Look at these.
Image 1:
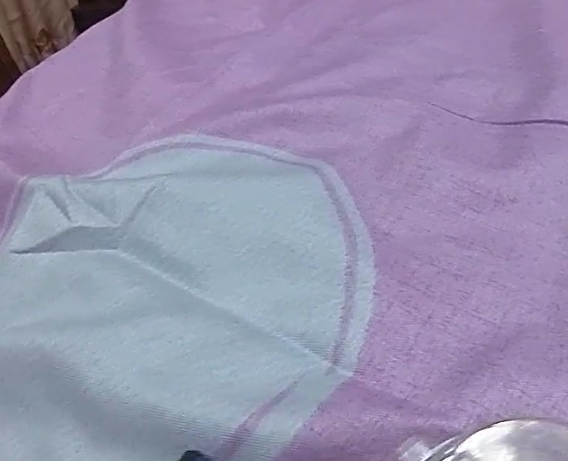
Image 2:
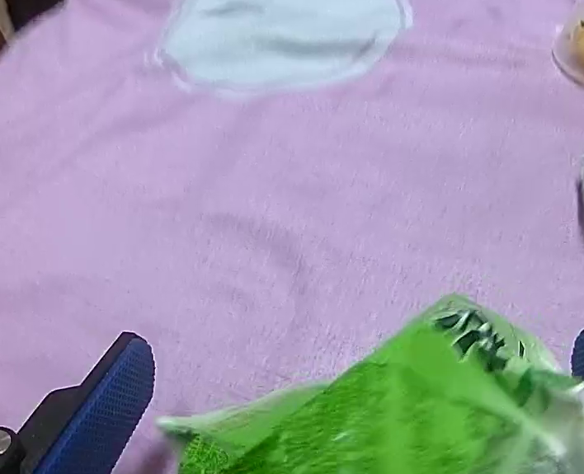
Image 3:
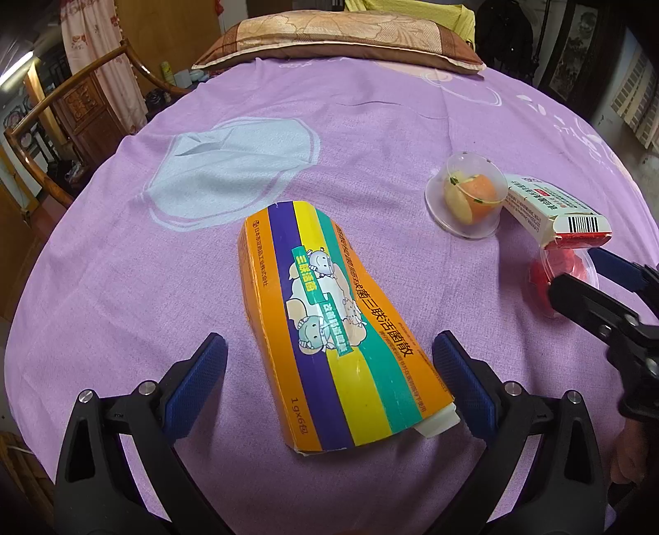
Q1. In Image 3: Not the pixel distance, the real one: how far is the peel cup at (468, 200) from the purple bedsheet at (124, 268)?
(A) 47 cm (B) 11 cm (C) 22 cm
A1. C

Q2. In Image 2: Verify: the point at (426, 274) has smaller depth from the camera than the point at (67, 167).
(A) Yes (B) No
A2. A

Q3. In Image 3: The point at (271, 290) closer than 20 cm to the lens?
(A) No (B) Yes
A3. B

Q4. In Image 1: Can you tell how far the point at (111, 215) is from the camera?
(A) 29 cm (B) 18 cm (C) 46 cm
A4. B

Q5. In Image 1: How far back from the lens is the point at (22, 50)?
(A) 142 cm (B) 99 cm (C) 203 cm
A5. A

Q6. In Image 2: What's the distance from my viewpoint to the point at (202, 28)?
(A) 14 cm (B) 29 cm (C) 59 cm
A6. B

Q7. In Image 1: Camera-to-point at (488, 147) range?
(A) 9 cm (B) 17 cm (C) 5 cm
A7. B

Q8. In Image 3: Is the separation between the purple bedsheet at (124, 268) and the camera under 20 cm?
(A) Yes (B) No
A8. A

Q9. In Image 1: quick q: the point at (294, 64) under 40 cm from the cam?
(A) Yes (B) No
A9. A

